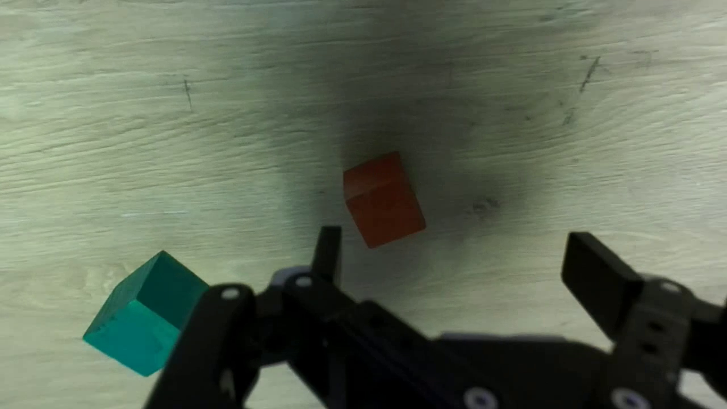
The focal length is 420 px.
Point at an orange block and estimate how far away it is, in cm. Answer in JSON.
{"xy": [387, 207], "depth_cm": 24.3}
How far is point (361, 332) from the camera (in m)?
0.088
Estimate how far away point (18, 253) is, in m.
0.284
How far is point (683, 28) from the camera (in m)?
0.249
